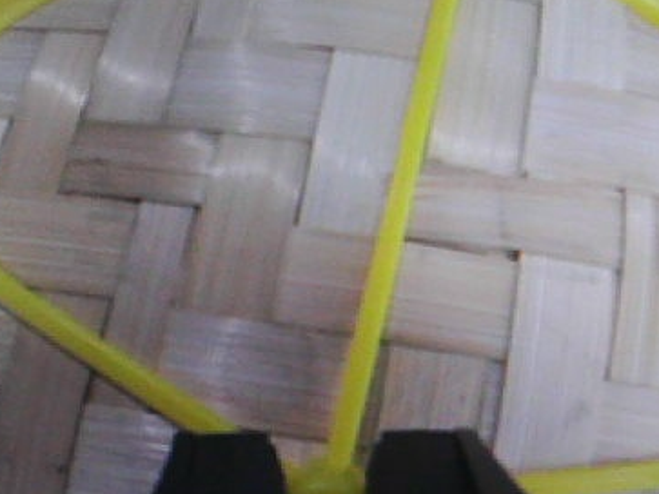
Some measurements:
the surface at 44,380 z distance from camera (cm): 13.7
the surface at 209,269 observed depth (cm): 14.1
sensor-to-surface at 532,335 distance (cm): 14.0
the surface at 618,44 camera range (cm): 16.1
camera range to the surface at 198,48 (cm): 15.3
camera range to the surface at 153,296 (cm): 14.1
Euclidean distance the surface at 153,296 to the surface at 198,48 (cm): 4.4
the surface at 518,162 distance from viewpoint (cm): 14.9
